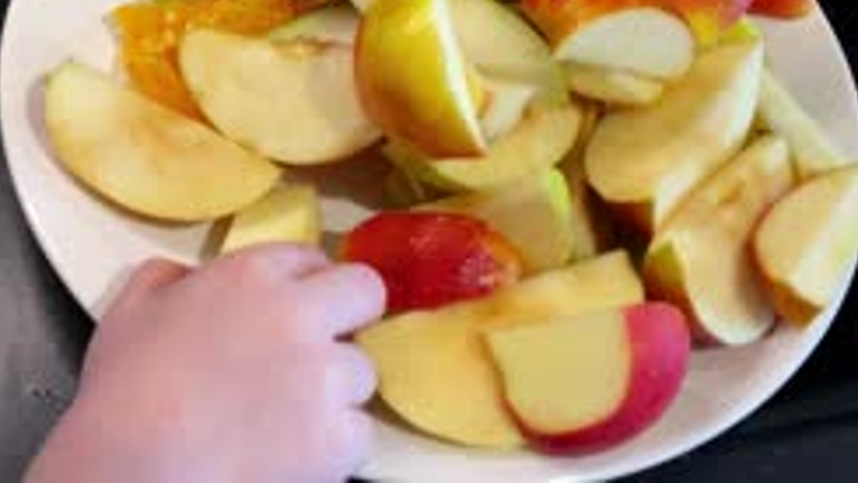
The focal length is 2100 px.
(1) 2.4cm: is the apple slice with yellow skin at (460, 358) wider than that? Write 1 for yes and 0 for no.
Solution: 1
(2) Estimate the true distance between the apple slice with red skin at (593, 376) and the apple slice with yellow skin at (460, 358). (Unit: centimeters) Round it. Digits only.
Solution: 4
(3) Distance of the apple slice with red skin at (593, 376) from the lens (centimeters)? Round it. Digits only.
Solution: 58
